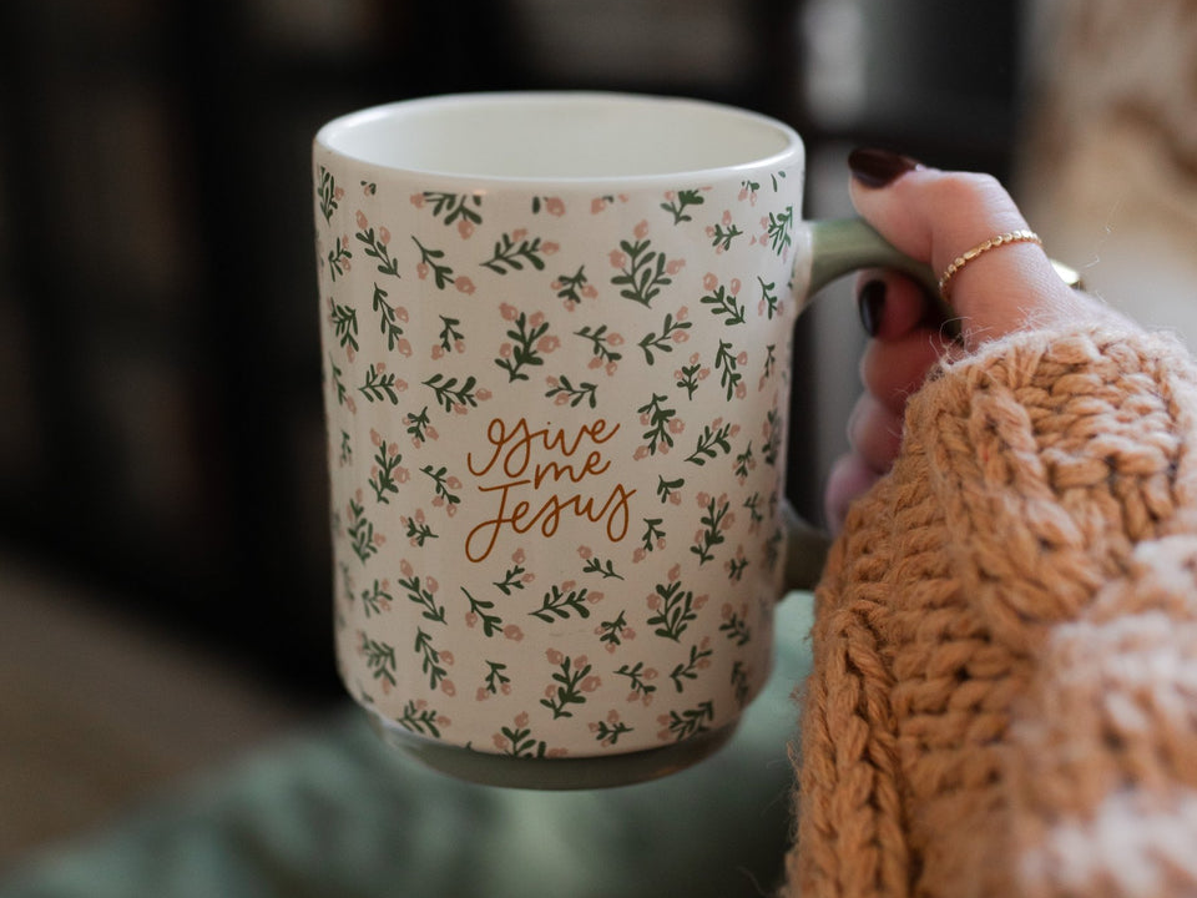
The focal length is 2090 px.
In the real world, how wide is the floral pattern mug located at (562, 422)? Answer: 3.1 inches.
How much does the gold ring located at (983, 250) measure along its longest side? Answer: 0.7 inches.
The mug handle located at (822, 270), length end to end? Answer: 2.7 inches.
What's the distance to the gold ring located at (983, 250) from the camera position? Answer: 14.2 inches.
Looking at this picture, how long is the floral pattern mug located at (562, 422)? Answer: 4.6 inches.
